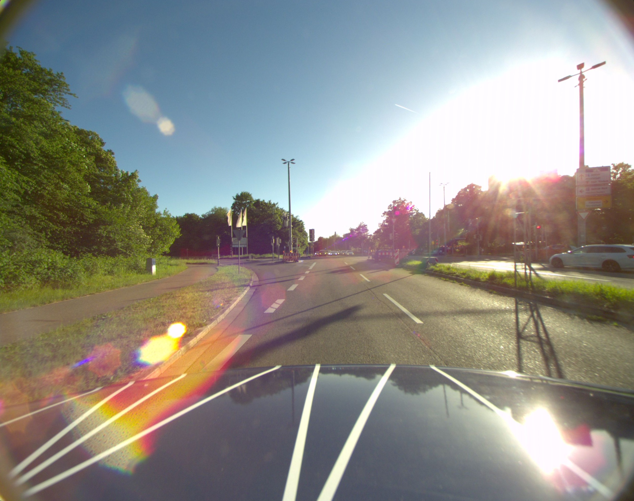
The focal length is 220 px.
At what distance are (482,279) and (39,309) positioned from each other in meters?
14.6

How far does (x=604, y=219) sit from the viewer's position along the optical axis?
42430mm

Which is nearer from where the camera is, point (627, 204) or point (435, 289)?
point (435, 289)

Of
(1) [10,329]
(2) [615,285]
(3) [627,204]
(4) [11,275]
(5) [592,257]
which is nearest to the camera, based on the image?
(1) [10,329]

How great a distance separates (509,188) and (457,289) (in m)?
3.78

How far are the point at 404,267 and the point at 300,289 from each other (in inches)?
382

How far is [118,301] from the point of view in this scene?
7377mm

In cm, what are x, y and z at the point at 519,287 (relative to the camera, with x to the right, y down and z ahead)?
(619, 106, 686)

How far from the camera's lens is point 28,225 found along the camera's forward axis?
12704mm

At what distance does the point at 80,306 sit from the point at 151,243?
21.2 metres

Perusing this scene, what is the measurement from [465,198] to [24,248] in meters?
75.5

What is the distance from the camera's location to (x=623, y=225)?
41624 mm

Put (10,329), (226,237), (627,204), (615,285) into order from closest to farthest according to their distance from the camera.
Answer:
(10,329) < (615,285) < (627,204) < (226,237)

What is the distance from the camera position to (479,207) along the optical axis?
52.9 metres

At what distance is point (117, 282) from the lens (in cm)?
1041

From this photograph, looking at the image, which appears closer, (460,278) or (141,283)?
(460,278)

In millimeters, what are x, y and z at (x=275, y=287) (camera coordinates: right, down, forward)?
(-1986, 1581, 10216)

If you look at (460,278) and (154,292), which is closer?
(154,292)

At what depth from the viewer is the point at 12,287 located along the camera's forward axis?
706 cm

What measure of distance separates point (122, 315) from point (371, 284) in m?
8.66

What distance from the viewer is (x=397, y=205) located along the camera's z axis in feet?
233

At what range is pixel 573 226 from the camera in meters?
44.6

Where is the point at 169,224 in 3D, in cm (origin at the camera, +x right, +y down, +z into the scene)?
(-1629, -310, 2434)
